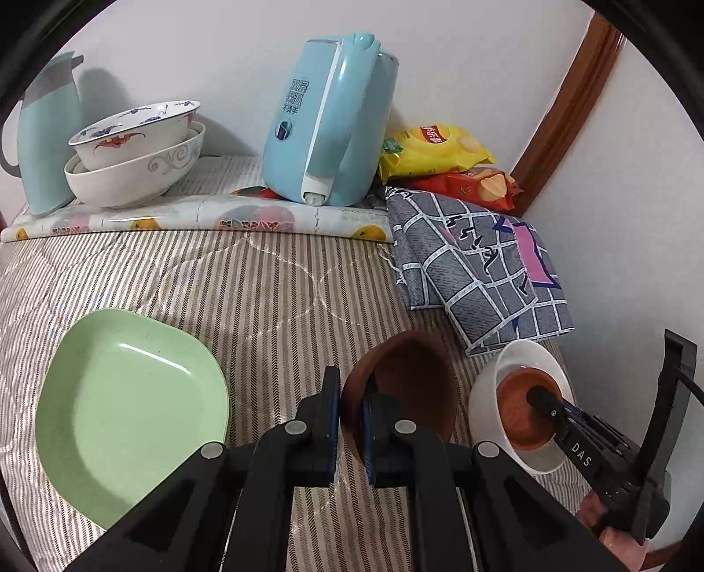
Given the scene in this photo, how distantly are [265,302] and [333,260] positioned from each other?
3.34 inches

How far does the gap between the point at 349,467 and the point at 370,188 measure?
329 millimetres

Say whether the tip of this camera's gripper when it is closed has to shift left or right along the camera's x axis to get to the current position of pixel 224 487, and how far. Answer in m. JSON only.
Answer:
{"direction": "left", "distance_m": 0.032}

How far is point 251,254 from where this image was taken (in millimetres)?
245

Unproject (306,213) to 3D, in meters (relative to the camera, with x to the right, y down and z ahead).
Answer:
(-0.041, -0.092, 0.258)

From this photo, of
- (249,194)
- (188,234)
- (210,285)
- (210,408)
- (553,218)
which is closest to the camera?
(210,408)

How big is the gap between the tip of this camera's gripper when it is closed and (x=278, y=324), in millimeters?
102

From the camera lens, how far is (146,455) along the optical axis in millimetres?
118

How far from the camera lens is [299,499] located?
5.61 inches

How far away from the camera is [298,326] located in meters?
0.217

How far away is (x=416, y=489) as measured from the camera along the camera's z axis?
0.052m

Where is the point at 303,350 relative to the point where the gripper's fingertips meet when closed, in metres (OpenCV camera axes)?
(-0.034, 0.000, 0.076)

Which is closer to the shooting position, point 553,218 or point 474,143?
point 474,143

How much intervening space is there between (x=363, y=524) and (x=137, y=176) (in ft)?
1.149

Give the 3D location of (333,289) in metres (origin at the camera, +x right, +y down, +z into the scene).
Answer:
(-0.013, -0.015, 0.249)

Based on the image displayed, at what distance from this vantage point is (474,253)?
275 mm

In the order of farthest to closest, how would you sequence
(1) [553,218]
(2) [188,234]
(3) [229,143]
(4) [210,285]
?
(1) [553,218] > (3) [229,143] > (2) [188,234] > (4) [210,285]

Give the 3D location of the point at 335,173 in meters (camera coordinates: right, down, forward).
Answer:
(-0.012, -0.131, 0.244)

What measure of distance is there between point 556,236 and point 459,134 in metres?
0.292

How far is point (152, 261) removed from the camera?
20.9cm

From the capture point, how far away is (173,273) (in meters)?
0.209

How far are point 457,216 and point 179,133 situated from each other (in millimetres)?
328

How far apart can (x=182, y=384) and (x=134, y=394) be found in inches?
1.58

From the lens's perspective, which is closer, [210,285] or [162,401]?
[162,401]

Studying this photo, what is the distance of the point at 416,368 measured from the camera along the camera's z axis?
129 mm

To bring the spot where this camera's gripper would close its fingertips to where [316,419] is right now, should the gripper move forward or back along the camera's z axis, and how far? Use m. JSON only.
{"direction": "back", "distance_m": 0.050}

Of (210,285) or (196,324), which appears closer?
(196,324)
